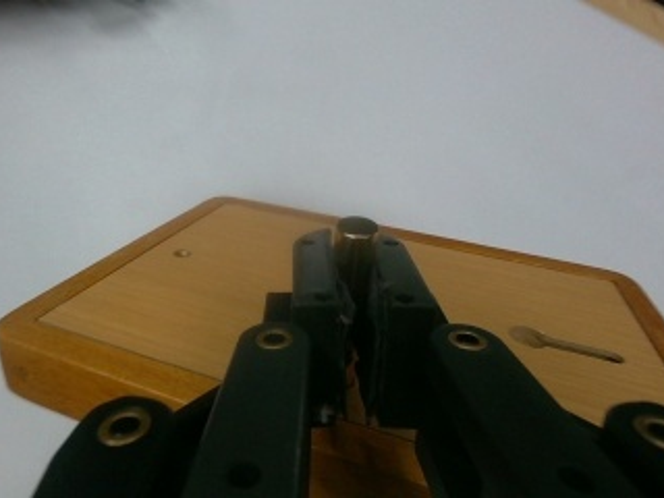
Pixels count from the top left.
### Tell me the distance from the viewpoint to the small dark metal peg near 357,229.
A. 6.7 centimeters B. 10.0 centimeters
B.

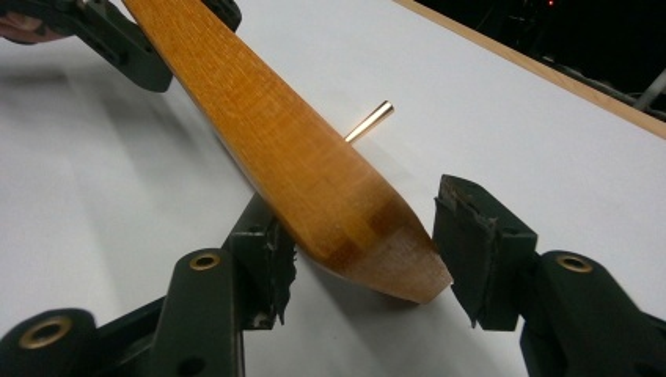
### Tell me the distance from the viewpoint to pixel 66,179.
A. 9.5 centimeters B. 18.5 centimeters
B.

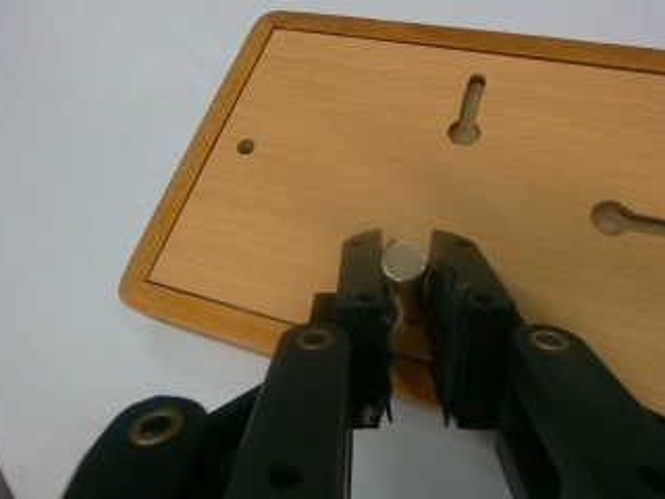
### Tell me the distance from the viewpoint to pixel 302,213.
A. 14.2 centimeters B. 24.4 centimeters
A.

